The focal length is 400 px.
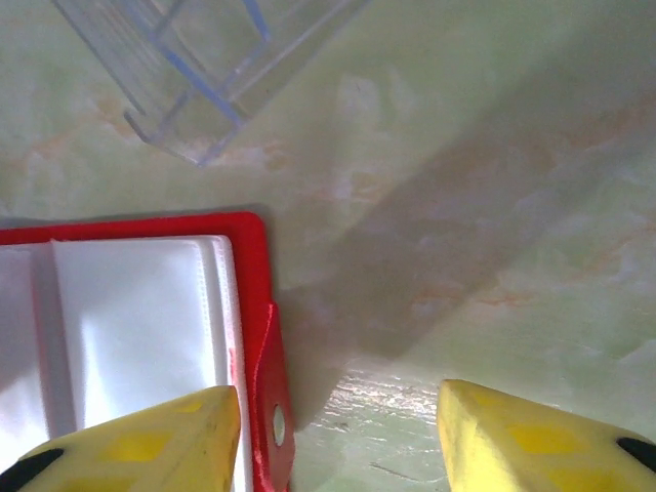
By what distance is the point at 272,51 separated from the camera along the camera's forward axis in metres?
0.125

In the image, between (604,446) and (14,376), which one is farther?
(14,376)

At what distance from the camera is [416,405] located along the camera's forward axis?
12.5cm

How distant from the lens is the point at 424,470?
0.126m

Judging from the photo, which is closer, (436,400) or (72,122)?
(436,400)

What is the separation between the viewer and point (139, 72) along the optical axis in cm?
13.7

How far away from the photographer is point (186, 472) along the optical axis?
63 mm

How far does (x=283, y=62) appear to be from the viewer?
0.124 m

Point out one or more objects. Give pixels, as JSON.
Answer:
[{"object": "clear plastic tray", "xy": [205, 62]}]

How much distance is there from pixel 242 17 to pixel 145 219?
7.5cm

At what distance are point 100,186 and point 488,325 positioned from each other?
14.1 centimetres

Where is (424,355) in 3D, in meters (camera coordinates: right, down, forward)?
(0.029, 0.033, 0.123)

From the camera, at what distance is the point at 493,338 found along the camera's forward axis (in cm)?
11.7

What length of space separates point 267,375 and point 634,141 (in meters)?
0.124

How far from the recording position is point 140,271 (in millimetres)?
136

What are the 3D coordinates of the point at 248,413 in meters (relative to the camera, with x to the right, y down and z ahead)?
(-0.028, 0.056, 0.133)

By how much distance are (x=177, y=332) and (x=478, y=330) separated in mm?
97

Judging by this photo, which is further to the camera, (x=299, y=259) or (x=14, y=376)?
(x=14, y=376)
